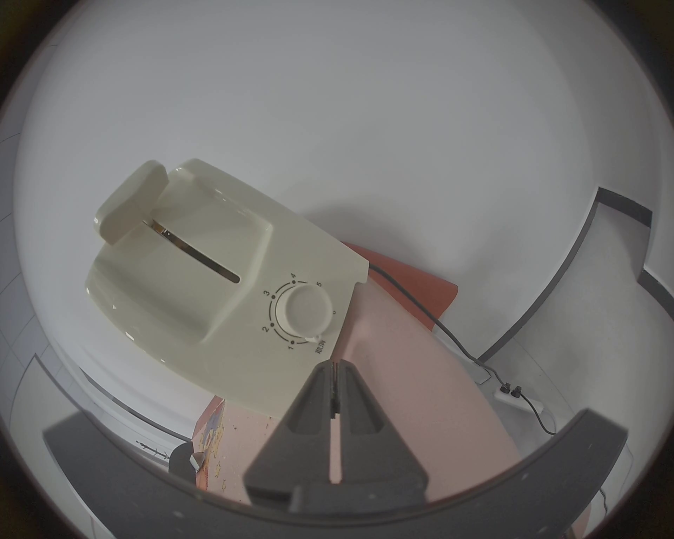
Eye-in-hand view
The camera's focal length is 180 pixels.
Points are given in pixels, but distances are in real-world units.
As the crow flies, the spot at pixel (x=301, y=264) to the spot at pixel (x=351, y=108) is 230 mm.
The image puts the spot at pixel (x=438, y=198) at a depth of 256 mm.
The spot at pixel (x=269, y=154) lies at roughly 211 mm from the camera.
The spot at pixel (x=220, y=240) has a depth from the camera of 88 mm.
